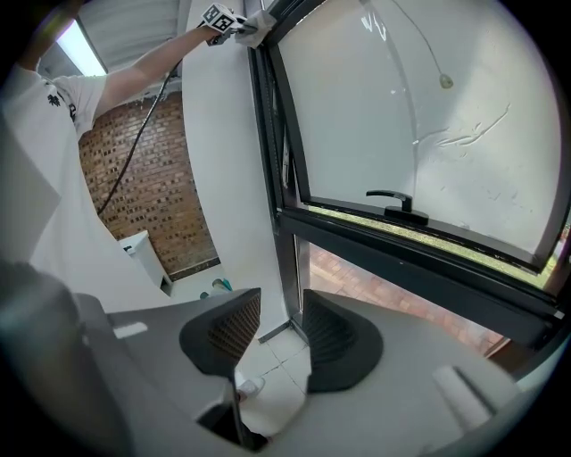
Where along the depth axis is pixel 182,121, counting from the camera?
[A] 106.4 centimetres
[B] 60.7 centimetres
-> A
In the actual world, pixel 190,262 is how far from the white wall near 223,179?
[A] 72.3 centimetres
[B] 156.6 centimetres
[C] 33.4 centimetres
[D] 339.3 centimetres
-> B
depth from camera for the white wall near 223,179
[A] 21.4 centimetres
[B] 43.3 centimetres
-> B
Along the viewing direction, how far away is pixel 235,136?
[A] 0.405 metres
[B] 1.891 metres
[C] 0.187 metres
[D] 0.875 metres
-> A
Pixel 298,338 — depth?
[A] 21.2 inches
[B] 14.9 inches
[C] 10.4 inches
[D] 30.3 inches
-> D
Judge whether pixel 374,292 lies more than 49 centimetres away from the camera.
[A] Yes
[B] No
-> A
